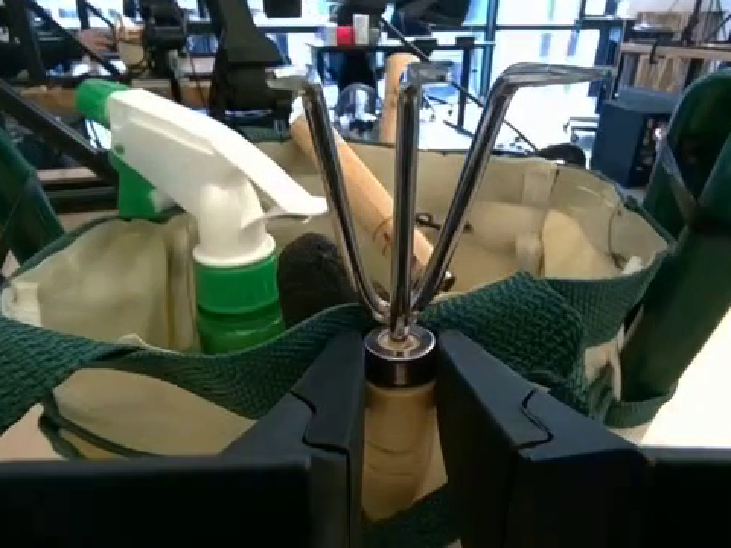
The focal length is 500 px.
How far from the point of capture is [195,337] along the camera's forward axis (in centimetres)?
17.8

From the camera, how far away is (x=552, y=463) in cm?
5.9

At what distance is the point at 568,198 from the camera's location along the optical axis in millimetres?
188

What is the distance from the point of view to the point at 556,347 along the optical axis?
10.6cm

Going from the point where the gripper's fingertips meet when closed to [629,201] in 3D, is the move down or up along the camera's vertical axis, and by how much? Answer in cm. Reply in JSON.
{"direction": "up", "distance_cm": 4.0}

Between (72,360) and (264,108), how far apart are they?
1.635 feet

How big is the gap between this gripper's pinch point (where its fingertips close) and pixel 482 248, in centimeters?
11.8

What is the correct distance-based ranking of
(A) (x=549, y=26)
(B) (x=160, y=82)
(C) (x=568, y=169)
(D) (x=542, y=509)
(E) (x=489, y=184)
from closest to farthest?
1. (D) (x=542, y=509)
2. (C) (x=568, y=169)
3. (E) (x=489, y=184)
4. (B) (x=160, y=82)
5. (A) (x=549, y=26)

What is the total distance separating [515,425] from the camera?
6.9cm

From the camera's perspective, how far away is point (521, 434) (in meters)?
0.07

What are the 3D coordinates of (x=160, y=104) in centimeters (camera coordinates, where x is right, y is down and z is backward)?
(-6.4, -5.3, -15.4)

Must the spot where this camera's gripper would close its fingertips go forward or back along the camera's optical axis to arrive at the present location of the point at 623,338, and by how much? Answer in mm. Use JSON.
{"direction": "forward", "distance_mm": 29}

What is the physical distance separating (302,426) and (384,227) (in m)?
0.13

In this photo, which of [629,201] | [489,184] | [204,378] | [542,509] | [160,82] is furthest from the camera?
[160,82]

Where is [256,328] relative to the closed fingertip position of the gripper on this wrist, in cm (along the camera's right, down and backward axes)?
(-4.4, 0.0, -5.1)

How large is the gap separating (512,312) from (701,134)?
7.5 cm

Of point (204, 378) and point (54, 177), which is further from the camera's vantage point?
point (54, 177)

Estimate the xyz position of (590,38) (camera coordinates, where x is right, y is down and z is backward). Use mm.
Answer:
(1866, -1954, -4097)

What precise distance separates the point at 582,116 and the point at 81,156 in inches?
164.37

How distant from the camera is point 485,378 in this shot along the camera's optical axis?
0.08 m

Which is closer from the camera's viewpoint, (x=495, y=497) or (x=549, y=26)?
(x=495, y=497)

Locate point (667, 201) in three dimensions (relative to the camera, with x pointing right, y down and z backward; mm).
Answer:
(83, -20, -137)

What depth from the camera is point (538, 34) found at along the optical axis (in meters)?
4.36

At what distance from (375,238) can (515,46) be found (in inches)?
194.48

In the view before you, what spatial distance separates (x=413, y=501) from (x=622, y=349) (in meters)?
0.07

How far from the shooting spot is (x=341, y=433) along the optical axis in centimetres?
6.6

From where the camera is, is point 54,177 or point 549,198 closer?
point 549,198
